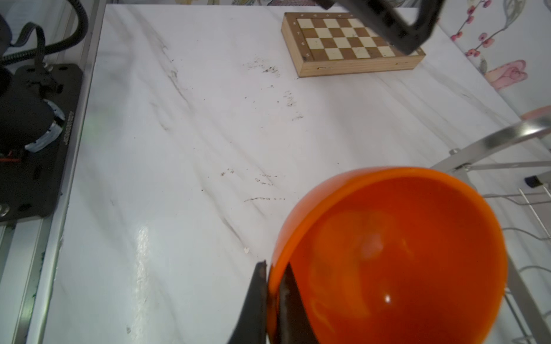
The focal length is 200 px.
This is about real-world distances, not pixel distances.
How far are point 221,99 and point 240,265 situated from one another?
0.686ft

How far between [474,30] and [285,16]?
0.450 meters

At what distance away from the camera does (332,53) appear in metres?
0.315

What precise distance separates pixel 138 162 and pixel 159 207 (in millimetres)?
60

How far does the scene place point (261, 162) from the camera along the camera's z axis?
0.831 ft

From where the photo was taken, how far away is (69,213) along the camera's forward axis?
0.653ft

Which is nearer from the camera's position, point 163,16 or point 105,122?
point 105,122

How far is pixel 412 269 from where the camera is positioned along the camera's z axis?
120 mm

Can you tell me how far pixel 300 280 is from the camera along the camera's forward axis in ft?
0.391

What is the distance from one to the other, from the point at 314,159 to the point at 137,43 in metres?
0.324

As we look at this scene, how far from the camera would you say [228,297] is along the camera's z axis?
7.60 inches

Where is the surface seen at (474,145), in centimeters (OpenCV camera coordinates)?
(17.6, -2.2, 17.7)

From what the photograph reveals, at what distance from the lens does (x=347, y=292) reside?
126mm

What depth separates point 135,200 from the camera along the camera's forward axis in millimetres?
213

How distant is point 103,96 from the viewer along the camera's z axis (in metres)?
0.256

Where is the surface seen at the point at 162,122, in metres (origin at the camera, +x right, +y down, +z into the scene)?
(-0.148, -0.061, 0.254)

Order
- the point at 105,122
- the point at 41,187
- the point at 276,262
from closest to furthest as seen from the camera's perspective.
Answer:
the point at 276,262 < the point at 41,187 < the point at 105,122

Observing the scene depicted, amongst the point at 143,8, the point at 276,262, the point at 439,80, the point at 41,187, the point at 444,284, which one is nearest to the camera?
the point at 276,262

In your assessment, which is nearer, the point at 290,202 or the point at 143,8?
the point at 290,202

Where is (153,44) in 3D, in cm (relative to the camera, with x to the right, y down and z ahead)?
(-19.6, -19.1, 30.5)

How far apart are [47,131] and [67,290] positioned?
15.5cm

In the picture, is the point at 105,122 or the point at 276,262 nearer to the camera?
the point at 276,262

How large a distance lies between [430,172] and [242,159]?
0.201m
